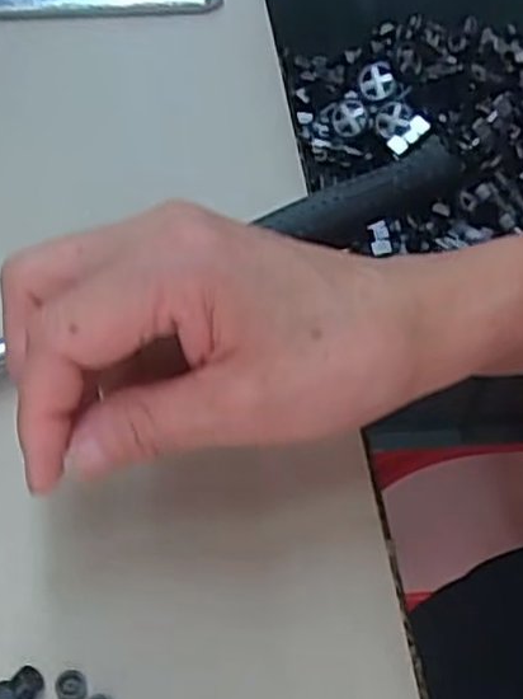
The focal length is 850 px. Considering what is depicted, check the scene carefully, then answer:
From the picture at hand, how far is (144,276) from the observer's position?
22.0 centimetres

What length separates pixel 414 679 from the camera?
248 mm

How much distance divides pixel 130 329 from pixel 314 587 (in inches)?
4.15

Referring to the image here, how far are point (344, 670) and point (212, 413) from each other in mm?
90

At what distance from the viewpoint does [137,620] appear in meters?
0.253

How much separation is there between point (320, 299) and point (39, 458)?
88 millimetres

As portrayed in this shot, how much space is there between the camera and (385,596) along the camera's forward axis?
0.264m

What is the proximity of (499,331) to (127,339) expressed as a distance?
0.109m

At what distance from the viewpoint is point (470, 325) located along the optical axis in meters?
0.250

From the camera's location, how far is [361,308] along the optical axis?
235 millimetres

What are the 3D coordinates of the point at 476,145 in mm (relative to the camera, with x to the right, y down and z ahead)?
(137, -129, 581)

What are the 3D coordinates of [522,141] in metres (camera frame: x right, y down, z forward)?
(0.170, -0.134, 0.596)

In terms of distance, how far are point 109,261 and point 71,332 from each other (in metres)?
0.025

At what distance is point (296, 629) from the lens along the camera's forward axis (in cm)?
25.6

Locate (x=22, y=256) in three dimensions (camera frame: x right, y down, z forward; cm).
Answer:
(-6.9, -2.6, 24.3)

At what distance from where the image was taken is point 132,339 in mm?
223

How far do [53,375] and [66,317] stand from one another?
0.016 metres

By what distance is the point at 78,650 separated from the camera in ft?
0.799
